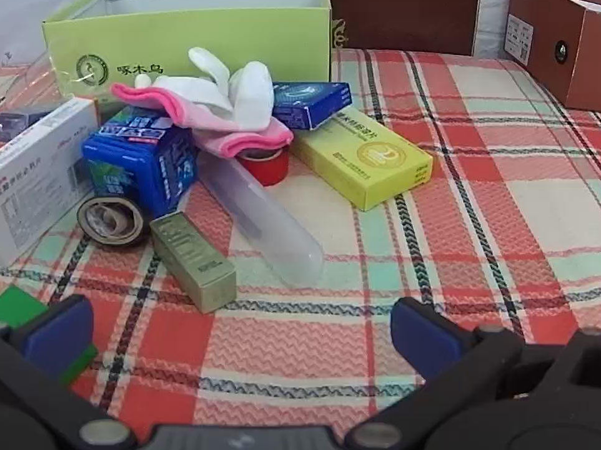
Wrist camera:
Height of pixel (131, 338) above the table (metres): 0.000
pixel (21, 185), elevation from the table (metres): 0.047
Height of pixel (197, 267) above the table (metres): 0.021
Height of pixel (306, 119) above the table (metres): 0.037
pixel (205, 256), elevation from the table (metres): 0.021
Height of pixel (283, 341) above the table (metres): 0.000
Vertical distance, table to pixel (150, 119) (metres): 0.053
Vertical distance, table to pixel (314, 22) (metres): 0.079
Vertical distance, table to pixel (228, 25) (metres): 0.075
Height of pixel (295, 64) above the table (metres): 0.037
